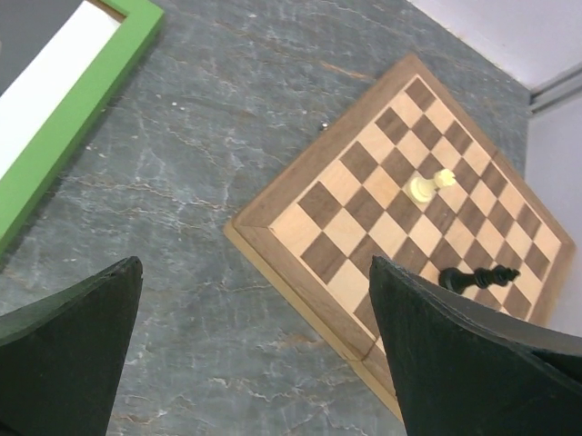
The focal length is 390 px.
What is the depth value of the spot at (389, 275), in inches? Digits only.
5.1
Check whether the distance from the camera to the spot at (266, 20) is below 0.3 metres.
no
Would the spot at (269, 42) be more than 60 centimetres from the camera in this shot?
no
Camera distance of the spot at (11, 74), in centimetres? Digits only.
25.6
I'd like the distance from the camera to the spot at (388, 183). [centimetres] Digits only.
35.8
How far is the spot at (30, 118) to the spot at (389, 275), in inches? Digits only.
10.0
